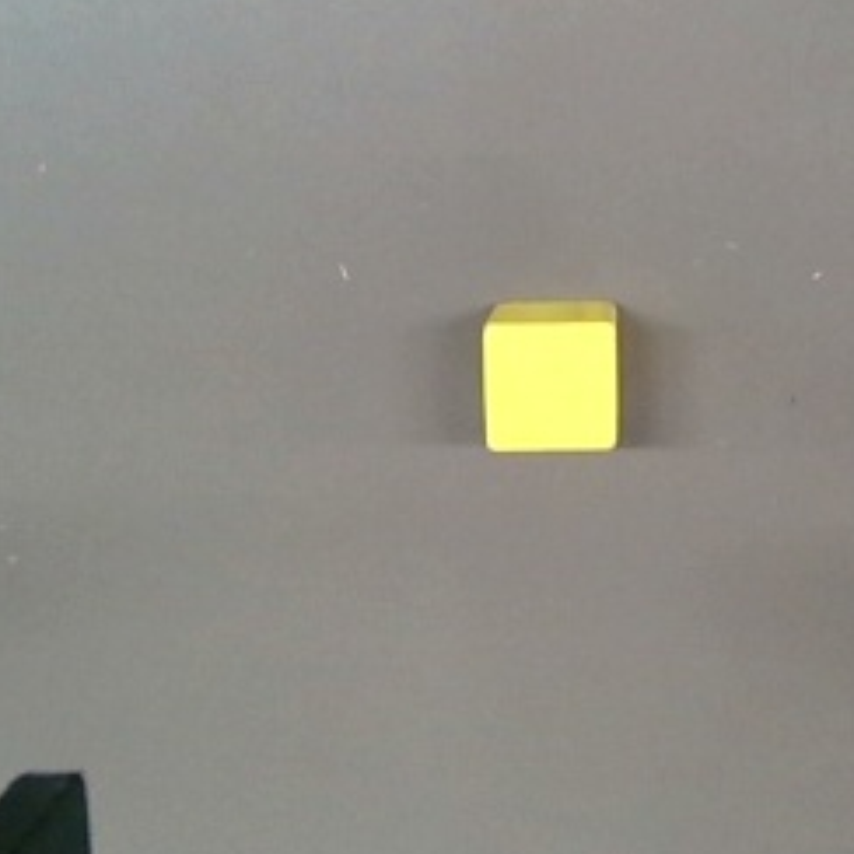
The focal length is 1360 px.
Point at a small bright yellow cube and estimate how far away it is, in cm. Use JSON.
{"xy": [547, 351], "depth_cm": 50.9}
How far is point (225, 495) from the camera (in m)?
0.578
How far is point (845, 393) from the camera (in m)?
0.558
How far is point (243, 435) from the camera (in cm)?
57.2
